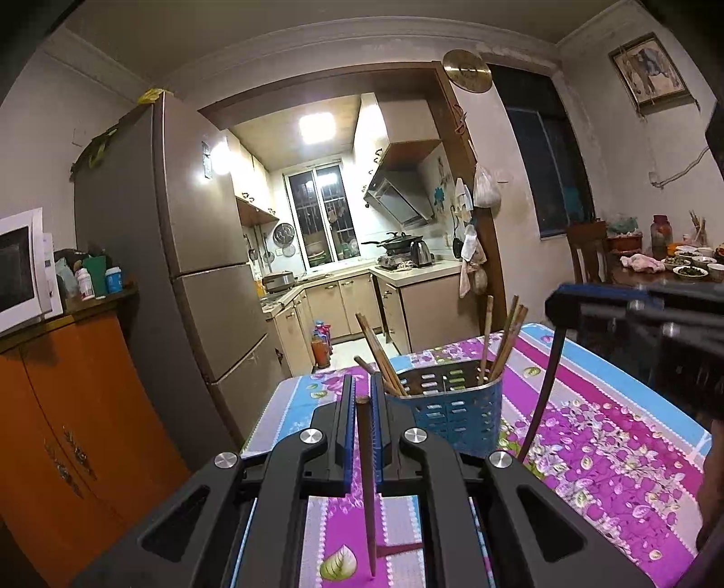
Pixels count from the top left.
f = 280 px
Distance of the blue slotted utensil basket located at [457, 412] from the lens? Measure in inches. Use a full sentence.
The blue slotted utensil basket located at [457, 412] appears at a camera distance of 12 inches.
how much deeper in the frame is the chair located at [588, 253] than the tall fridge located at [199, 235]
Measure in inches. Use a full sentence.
The depth of the chair located at [588, 253] exceeds that of the tall fridge located at [199, 235] by 24 inches.
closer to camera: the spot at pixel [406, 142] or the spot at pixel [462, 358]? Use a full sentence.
Between the spot at pixel [406, 142] and the spot at pixel [462, 358], the one more in the foreground is the spot at pixel [462, 358].
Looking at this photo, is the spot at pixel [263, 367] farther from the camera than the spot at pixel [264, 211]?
No
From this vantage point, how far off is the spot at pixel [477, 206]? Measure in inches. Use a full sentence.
The camera sees the spot at pixel [477, 206] at a depth of 53 inches.
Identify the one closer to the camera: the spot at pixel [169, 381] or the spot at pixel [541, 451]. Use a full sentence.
Of the spot at pixel [169, 381] and the spot at pixel [541, 451], the lower depth value goes to the spot at pixel [541, 451].
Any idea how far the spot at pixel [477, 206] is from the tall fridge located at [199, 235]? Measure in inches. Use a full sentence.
The direct distance between the spot at pixel [477, 206] and the tall fridge located at [199, 235] works out to 53 inches.
